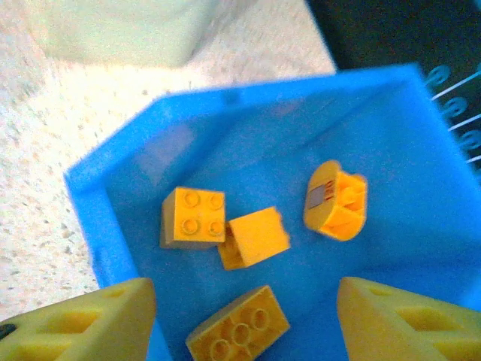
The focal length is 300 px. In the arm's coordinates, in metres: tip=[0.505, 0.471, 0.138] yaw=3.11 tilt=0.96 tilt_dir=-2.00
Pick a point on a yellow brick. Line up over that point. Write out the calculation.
Yellow brick: pixel (256, 236)
Spot straight below the gripper: (156, 300)
Error right in the image ≈ 0.054 m
Error up in the image ≈ 0.041 m
Image right, in the arm's axes = (cos(yaw), sin(yaw)) = (cos(3.11), sin(3.11)) = (-1.000, 0.032)
Image up, in the arm's axes = (-sin(yaw), cos(yaw)) = (-0.032, -1.000)
Move = error right * image right + error up * image up = 0.054 * (-1.000, 0.032) + 0.041 * (-0.032, -1.000) = (-0.055, -0.039) m
Target = tip + move = (0.505, 0.471) + (-0.055, -0.039) = (0.450, 0.432) m
Distance to move = sqrt((-0.055)^2 + (-0.039)^2) = 0.067 m
Lined up before the move (within 0.02 m)? 0.067 >= 0.02, so no
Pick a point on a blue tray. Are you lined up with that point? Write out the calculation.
Blue tray: pixel (252, 143)
Spot straight below the gripper: (156, 300)
Error right in the image ≈ 0.038 m
Error up in the image ≈ 0.095 m
Image right, in the arm's axes = (cos(yaw), sin(yaw)) = (cos(3.11), sin(3.11)) = (-1.000, 0.032)
Image up, in the arm's axes = (-sin(yaw), cos(yaw)) = (-0.032, -1.000)
Move = error right * image right + error up * image up = 0.038 * (-1.000, 0.032) + 0.095 * (-0.032, -1.000) = (-0.041, -0.094) m
Target = tip + move = (0.505, 0.471) + (-0.041, -0.094) = (0.464, 0.377) m
Distance to move = sqrt((-0.041)^2 + (-0.094)^2) = 0.103 m
Lined up (within 0.02 m)? 0.103 >= 0.02, so no
